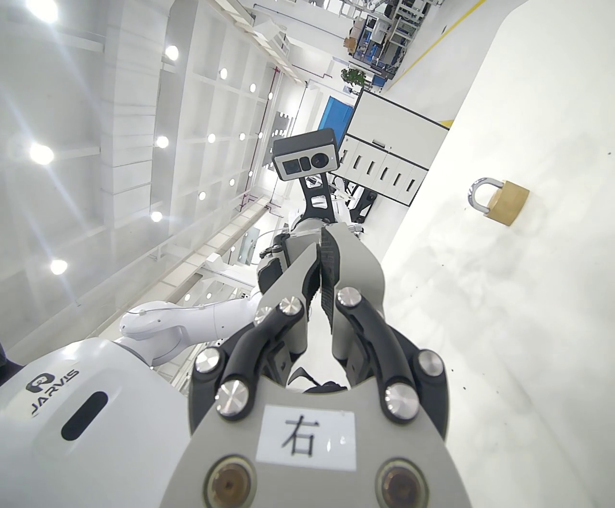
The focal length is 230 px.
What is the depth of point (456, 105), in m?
2.025
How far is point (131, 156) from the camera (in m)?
3.147
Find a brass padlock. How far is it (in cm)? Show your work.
Pixel: (505, 205)
Opposite edges: (487, 217), (503, 181)
Apparent size = sqrt((503 - 487)**2 + (217 - 181)**2) = 39 px
Physical size ~ 4.1 cm
Distance = focal length * physical size / apparent size = 230 * 4.1 / 39 = 24.2 cm
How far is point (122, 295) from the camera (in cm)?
387.8
